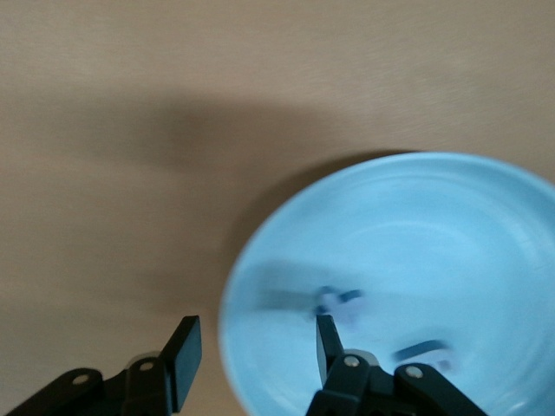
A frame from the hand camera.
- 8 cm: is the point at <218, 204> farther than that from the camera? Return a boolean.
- True
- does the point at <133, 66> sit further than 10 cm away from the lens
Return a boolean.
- True
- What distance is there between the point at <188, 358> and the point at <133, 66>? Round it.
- ~14 cm
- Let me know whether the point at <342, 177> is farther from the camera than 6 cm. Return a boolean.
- True
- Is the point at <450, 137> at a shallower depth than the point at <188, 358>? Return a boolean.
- False
